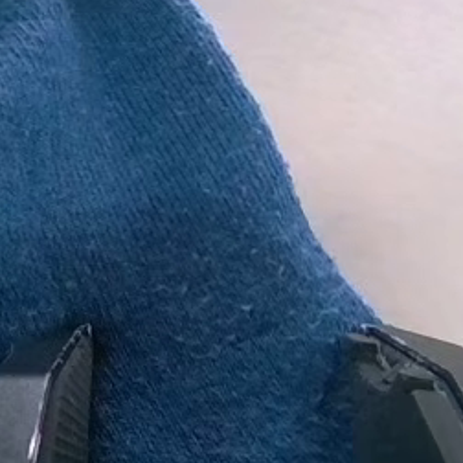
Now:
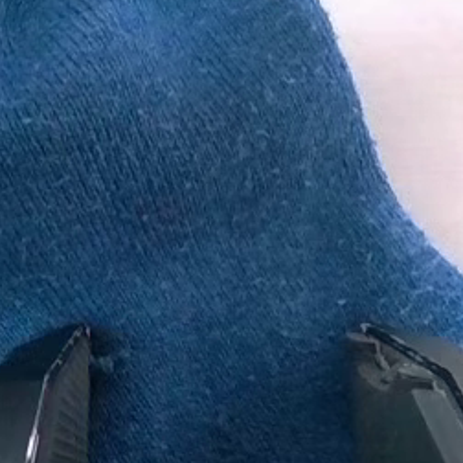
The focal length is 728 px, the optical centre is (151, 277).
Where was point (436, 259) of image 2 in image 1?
moved
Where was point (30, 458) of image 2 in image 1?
on the gripper
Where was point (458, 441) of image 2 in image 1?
on the gripper
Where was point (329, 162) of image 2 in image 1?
moved
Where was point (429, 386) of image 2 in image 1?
on the gripper
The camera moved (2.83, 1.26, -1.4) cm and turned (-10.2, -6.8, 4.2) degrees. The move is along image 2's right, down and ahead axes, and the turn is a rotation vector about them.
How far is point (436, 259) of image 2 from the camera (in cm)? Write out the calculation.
Same point in image 1: it moved, so can't triangulate
Depth by eye ≈ 9.8 cm
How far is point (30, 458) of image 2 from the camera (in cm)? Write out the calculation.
Same point in image 1: it moves with the camera, so can't triangulate
Depth by eye ≈ 6.7 cm
